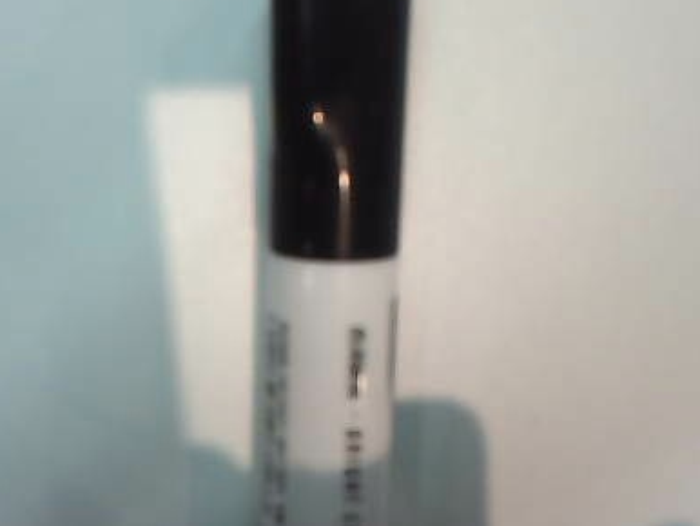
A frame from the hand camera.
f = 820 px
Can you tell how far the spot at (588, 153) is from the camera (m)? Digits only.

0.102

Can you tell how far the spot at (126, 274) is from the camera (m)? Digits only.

0.095

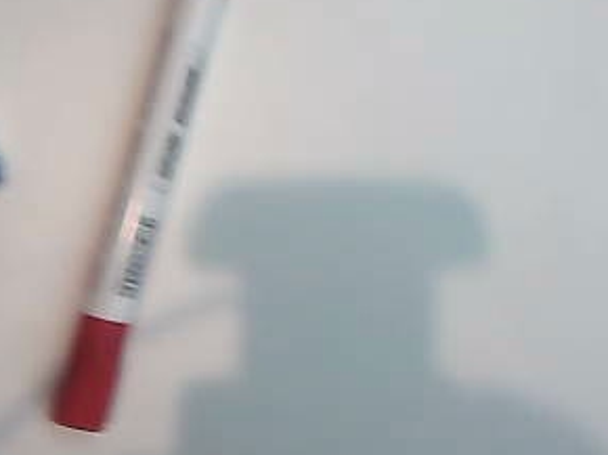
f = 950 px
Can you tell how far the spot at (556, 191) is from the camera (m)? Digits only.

0.311

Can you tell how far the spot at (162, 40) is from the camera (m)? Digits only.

0.296

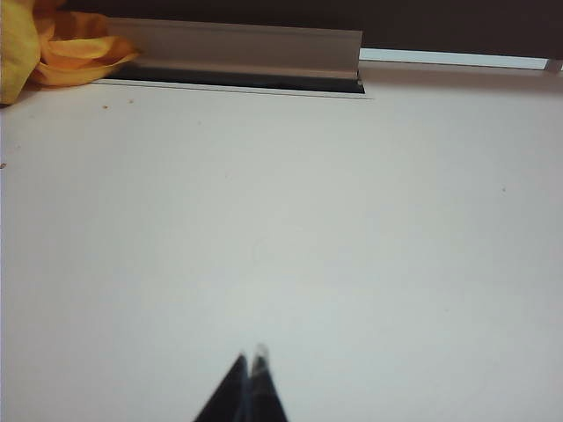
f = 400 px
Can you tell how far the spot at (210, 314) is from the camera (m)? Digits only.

0.244

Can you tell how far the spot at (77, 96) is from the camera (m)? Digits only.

0.491

